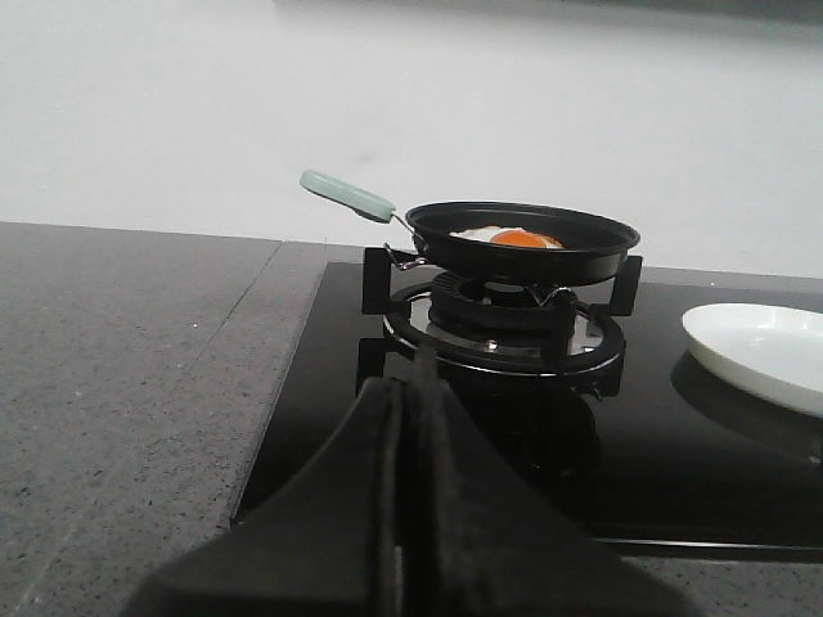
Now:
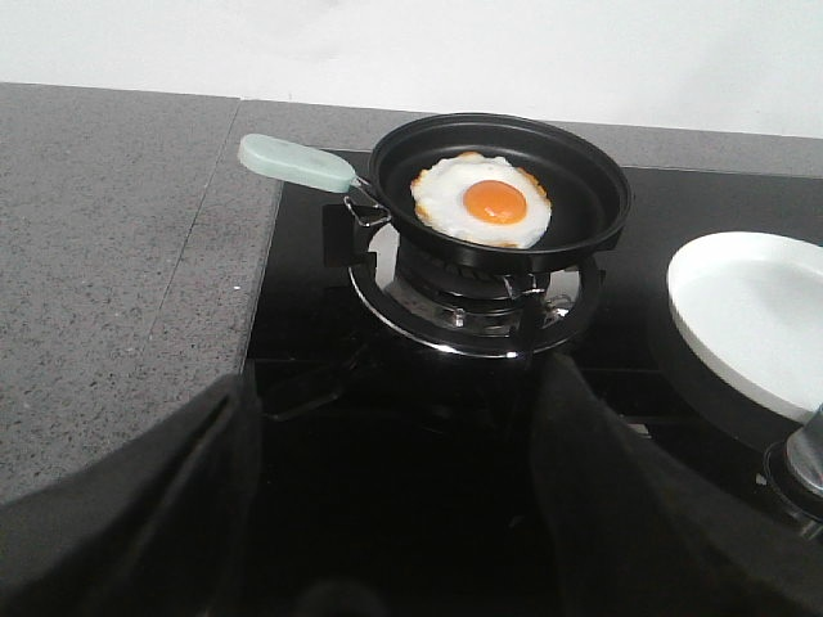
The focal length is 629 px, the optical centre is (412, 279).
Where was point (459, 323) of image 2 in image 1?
[492, 350]
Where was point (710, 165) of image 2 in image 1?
[709, 286]
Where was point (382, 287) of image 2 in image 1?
[416, 327]
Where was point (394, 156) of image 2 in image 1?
[425, 221]
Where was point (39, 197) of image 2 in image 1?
[101, 283]
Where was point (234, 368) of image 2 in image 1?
[278, 378]
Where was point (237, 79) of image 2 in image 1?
[280, 223]
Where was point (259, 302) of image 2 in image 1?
[300, 342]
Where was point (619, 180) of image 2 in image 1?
[623, 230]
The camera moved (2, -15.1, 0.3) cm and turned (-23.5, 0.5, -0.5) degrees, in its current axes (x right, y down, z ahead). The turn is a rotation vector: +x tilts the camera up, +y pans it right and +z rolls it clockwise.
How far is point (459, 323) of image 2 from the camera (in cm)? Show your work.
In image 1: (492, 350)
Lens distortion: small
Without the rotation = (492, 350) rotated by (23.5, -0.5, 0.5) degrees = (490, 87)
Disparity in y = 87 − 323 = -236 px
Pixels from centre = 87 − 279 = -192 px
Depth = (focal length × move down − pixels from centre × move ahead) / disparity = (629 × (-15.1) − (-192) × 0.3) / (-236) = (-9497.9 − (-57.6)) / (-236) = -9440.3 / (-236) = 40.0 cm
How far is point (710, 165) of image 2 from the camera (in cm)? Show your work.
In image 1: (709, 286)
Lens distortion: small
Without the rotation = (709, 286) rotated by (23.5, -0.5, 0.5) degrees = (728, 17)
Disparity in y = 17 − 165 = -148 px
Pixels from centre = 17 − 279 = -262 px
Depth = (focal length × move down − pixels from centre × move ahead) / disparity = (629 × (-15.1) − (-262) × 0.3) / (-148) = (-9497.9 − (-78.6)) / (-148) = -9419.3 / (-148) = 63.6 cm
